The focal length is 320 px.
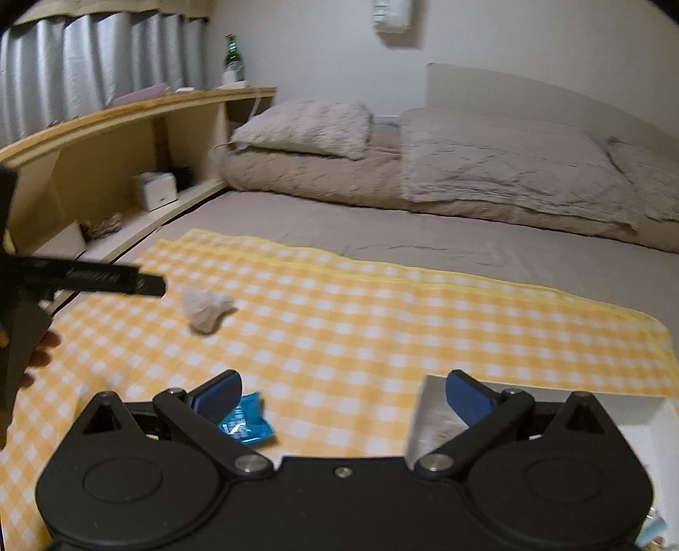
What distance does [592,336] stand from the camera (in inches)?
14.52

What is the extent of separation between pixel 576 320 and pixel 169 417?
0.52 m

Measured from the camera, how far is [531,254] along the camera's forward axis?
0.57 meters

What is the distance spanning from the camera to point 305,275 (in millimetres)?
515

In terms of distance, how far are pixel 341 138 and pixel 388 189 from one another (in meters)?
0.20

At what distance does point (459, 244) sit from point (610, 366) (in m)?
0.38

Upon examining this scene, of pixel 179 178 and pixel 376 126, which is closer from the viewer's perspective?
pixel 179 178

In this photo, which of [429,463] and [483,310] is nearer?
[429,463]

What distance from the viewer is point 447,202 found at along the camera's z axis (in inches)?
28.41

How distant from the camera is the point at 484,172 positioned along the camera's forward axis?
27.30 inches

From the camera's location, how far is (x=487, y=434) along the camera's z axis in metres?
0.07

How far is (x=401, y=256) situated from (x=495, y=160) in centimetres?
41.6

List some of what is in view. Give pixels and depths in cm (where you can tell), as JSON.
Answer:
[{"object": "crumpled blue wrapper", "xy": [248, 421], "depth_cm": 28.1}, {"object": "white box", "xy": [637, 419]}]

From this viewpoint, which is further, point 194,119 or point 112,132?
point 194,119

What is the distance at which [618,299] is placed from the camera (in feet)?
1.42

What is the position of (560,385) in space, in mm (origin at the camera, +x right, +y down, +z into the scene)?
(260, 111, 309)

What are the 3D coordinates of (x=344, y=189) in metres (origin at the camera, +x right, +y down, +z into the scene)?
(-0.005, -0.265, 0.765)

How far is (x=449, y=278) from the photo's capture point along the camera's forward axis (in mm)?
499
